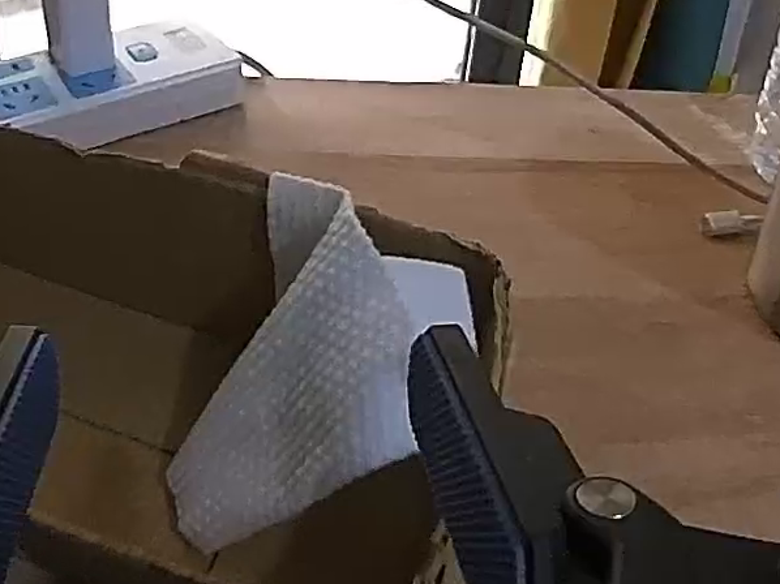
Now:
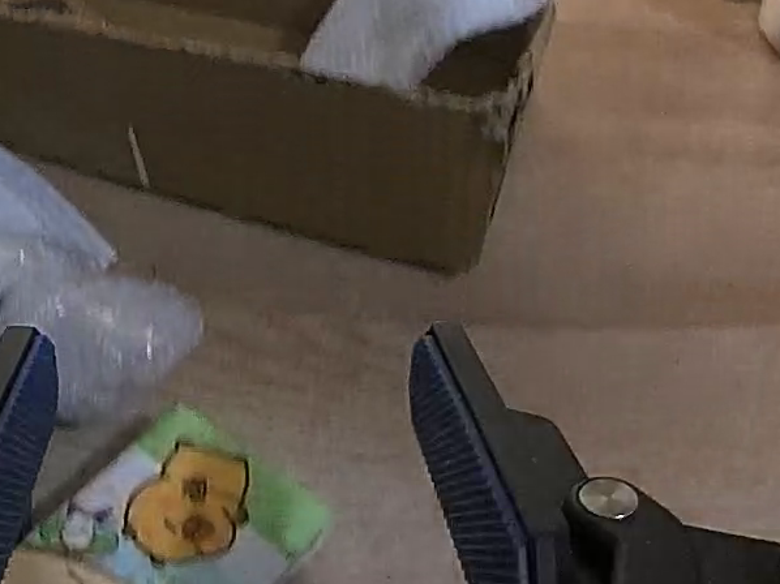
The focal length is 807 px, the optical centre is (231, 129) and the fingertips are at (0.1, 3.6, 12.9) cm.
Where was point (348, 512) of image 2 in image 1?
out of view
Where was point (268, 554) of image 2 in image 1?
out of view
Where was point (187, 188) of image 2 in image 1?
[65, 578]
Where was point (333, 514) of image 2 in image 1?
out of view
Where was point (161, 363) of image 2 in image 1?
out of view
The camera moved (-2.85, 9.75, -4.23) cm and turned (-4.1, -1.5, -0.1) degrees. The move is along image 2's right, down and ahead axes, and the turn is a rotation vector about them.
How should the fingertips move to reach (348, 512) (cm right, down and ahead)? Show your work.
Match in image 1: out of view, so can't triangulate
Depth by eye ≈ 17.9 cm
Right of the camera ≈ 2.9 cm
Down from the camera ≈ 9.3 cm
From the fingertips = (right, down, depth) - fingertips = (2.9, 9.3, 17.9) - (0.1, 3.6, 12.9) = (2.8, 5.7, 5.0) cm
If I closed now, would that point be between the fingertips? no
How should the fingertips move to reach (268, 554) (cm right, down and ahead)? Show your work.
Match in image 1: out of view, so can't triangulate
Depth by eye ≈ 15.0 cm
Right of the camera ≈ 0.8 cm
Down from the camera ≈ 8.8 cm
From the fingertips = (right, down, depth) - fingertips = (0.8, 8.8, 15.0) - (0.1, 3.6, 12.9) = (0.7, 5.2, 2.1) cm
If I closed now, would that point be between the fingertips? no
